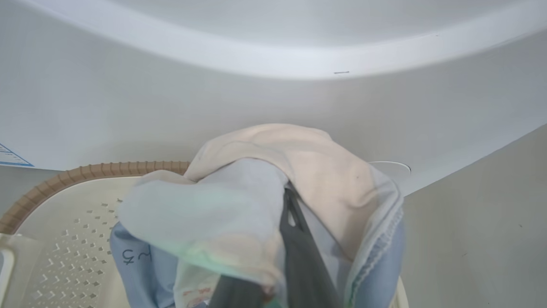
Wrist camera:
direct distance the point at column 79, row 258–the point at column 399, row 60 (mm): 310
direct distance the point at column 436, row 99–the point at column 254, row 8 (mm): 145
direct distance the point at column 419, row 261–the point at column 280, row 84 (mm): 356
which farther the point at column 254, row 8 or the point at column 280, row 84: point at column 280, row 84
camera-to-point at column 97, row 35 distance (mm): 127
